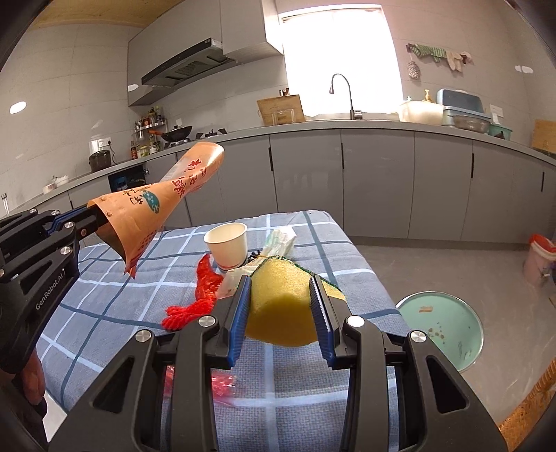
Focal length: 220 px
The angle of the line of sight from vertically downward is 67 deg.
